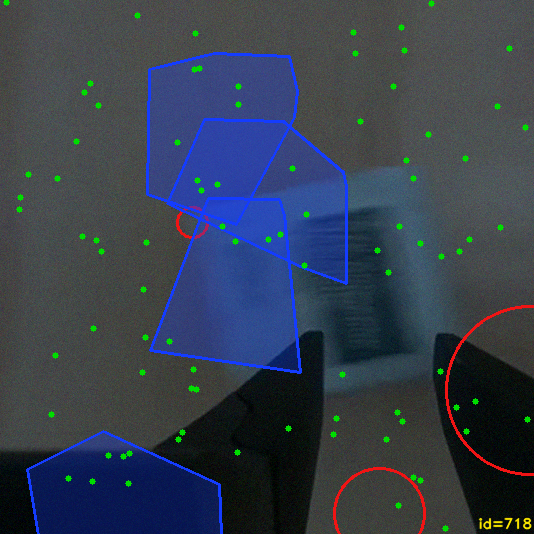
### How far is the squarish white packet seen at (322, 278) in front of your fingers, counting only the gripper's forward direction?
approximately 0.015 m

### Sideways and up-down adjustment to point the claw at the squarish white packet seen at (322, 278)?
left by 0.014 m, up by 0.013 m

